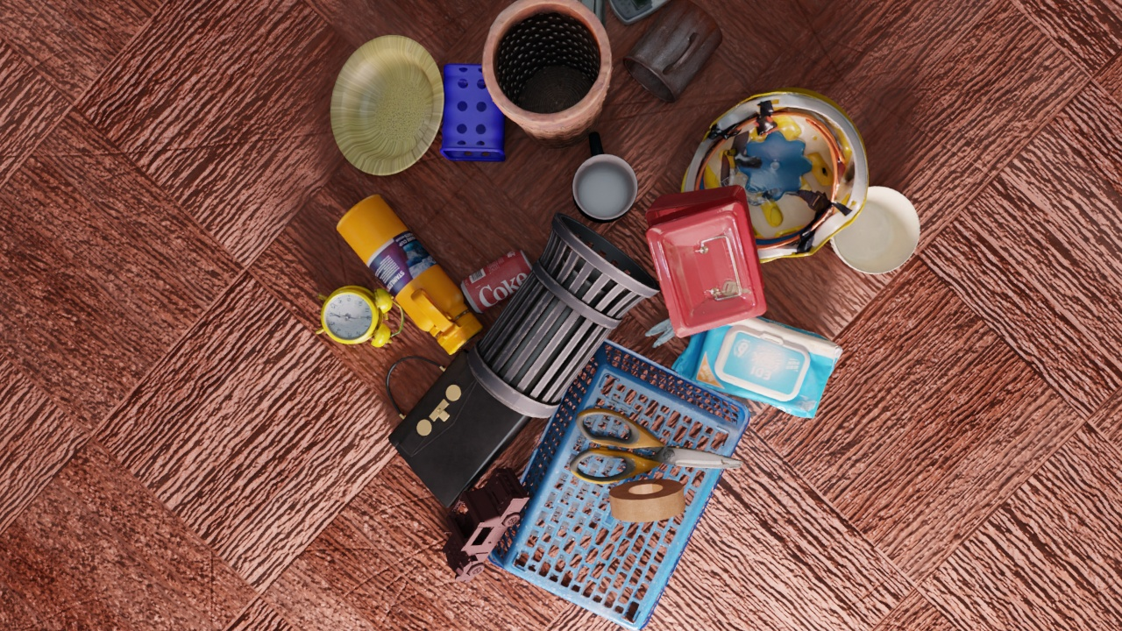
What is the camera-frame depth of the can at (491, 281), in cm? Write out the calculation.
Edges: (466, 299), (529, 262)
True span across the view ≈ 10.1 cm
Span in the image = √((529 − 466)² + (299 − 262)²) = 73 px
Focal length ≈ 800 px
Depth = focal length × true span ÷ span in the image = 800 × 10.1 ÷ 73 = 110.7 cm
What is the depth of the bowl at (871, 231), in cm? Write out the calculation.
Edges: (905, 197), (853, 269)
True span across the view ≈ 12.1 cm
Span in the image = √((905 − 853)² + (269 − 197)²) = 89 px
Depth = focal length × true span ÷ span in the image = 800 × 12.1 ÷ 89 = 108.8 cm
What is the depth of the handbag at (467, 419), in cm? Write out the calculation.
Edges: (467, 352), (448, 506)
True span across the view ≈ 21.8 cm
Span in the image = √((467 − 448)² + (506 − 352)²) = 155 px
Depth = focal length × true span ÷ span in the image = 800 × 21.8 ÷ 155 = 112.5 cm
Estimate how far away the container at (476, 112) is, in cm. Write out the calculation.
Edges: (475, 64), (472, 161)
True span across the view ≈ 13.1 cm
Span in the image = √((475 − 472)² + (161 − 64)²) = 97 px
Depth = focal length × true span ÷ span in the image = 800 × 13.1 ÷ 97 = 108.0 cm
